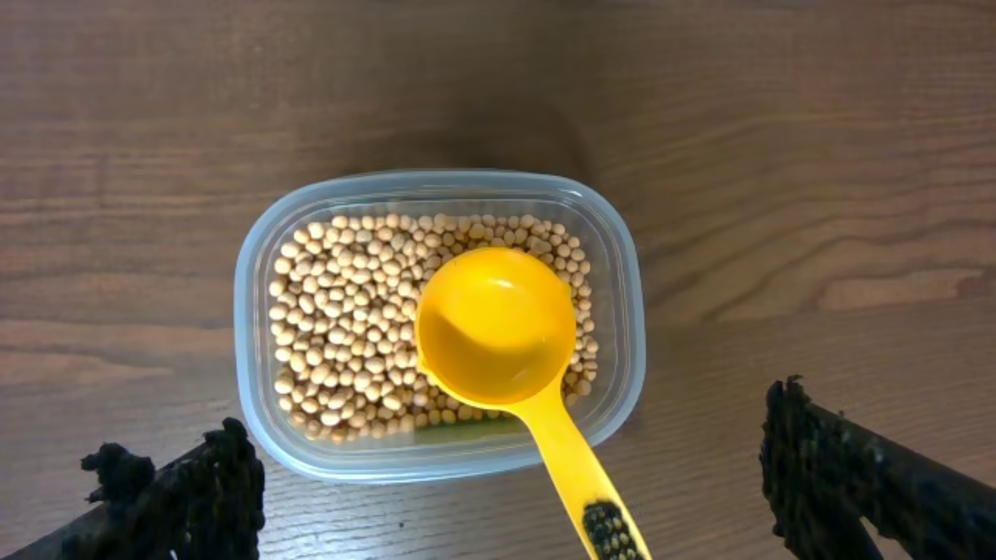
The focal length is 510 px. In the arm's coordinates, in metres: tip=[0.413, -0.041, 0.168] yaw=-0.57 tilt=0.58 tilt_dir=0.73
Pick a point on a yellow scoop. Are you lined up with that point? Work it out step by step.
Yellow scoop: pixel (495, 308)
Where the gripper would land: (441, 393)
Offset right in the picture ≈ 0.020 m
Offset up in the picture ≈ 0.037 m
Picture right, in the arm's axes = (cos(yaw), sin(yaw)) = (cos(-0.57), sin(-0.57)) = (0.842, -0.540)
Picture up, in the arm's axes = (-sin(yaw), cos(yaw)) = (0.540, 0.842)
Move = offset right * picture right + offset up * picture up = 0.020 * (0.842, -0.540) + 0.037 * (0.540, 0.842) = (0.037, 0.020) m
Target = tip + move = (0.413, -0.041) + (0.037, 0.020) = (0.450, -0.021) m
Distance to move = sqrt(0.037^2 + 0.020^2) = 0.042 m
Lined up (within 0.02 m)? 0.042 >= 0.02, so no
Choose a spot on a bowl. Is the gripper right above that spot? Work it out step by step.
Bowl: pixel (461, 450)
Where the gripper would land: (441, 393)
Offset right in the picture ≈ 0.007 m
Offset up in the picture ≈ -0.020 m
Picture right, in the arm's axes = (cos(yaw), sin(yaw)) = (cos(-0.57), sin(-0.57)) = (0.842, -0.540)
Picture up, in the arm's axes = (-sin(yaw), cos(yaw)) = (0.540, 0.842)
Move = offset right * picture right + offset up * picture up = 0.007 * (0.842, -0.540) + (-0.020) * (0.540, 0.842) = (-0.005, -0.021) m
Target = tip + move = (0.413, -0.041) + (-0.005, -0.021) = (0.408, -0.062) m
Distance to move = sqrt((-0.005)^2 + (-0.021)^2) = 0.022 m
Lined up (within 0.02 m)? 0.022 >= 0.02, so no
